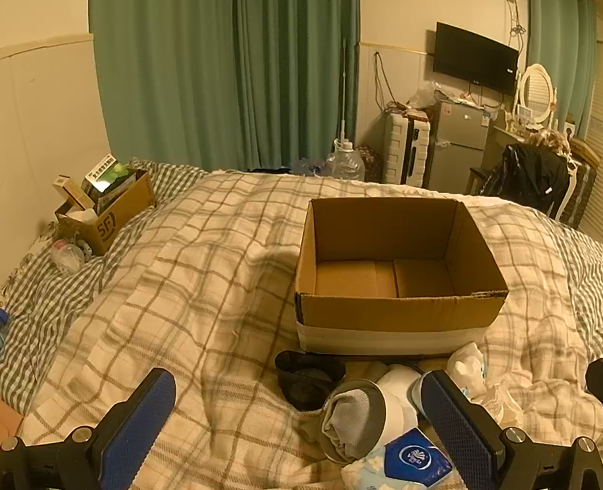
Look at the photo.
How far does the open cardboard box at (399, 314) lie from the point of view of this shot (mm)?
262 millimetres.
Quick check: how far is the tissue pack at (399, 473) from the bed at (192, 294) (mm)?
329 millimetres.
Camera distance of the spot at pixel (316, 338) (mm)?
298 millimetres.
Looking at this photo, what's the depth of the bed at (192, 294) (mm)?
384 millimetres.
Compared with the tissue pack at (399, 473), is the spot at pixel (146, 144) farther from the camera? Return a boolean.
True
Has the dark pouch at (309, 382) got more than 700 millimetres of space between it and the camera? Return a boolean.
False
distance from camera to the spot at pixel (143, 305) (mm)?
326 millimetres.
